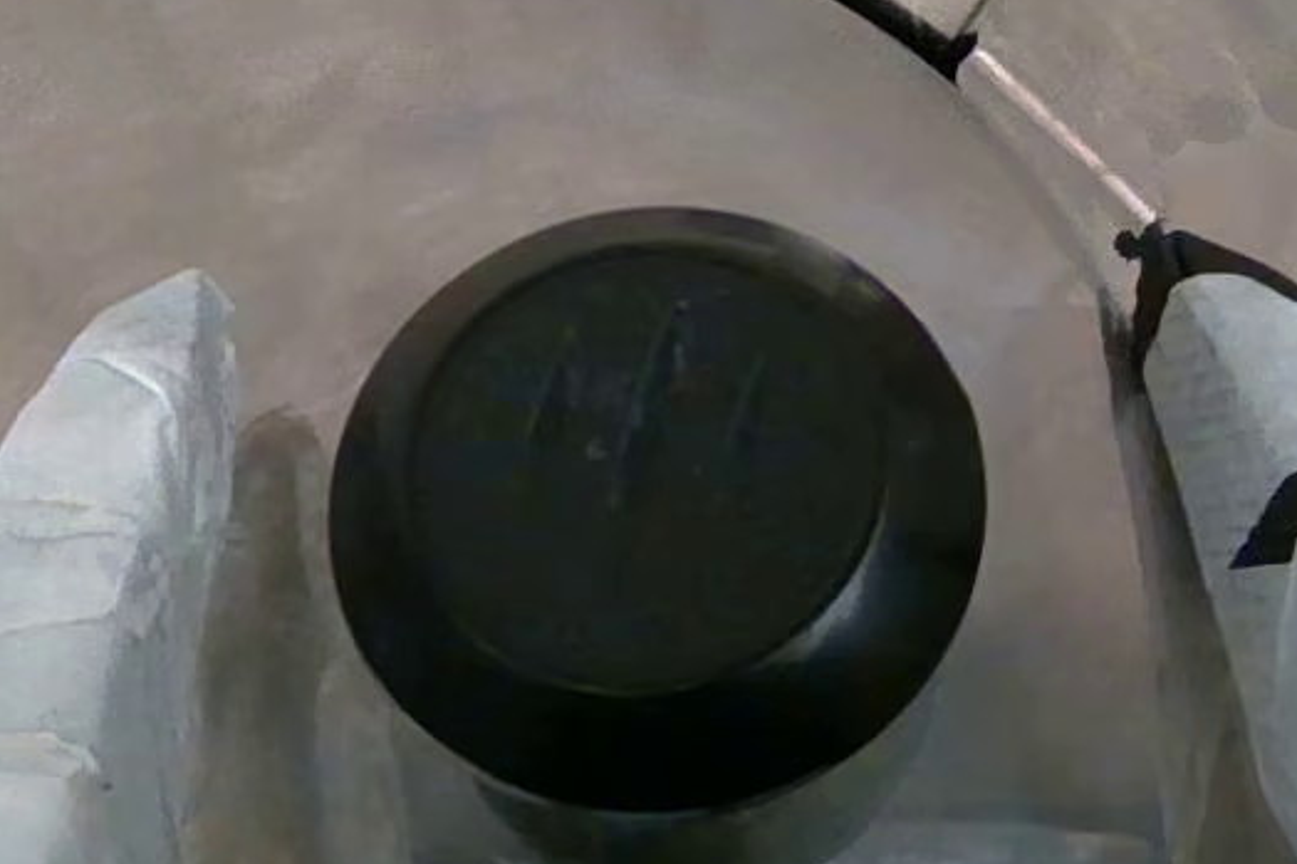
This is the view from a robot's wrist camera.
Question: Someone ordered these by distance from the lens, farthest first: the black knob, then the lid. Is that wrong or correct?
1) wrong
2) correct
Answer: 1

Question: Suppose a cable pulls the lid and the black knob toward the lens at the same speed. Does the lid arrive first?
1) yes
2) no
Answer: 2

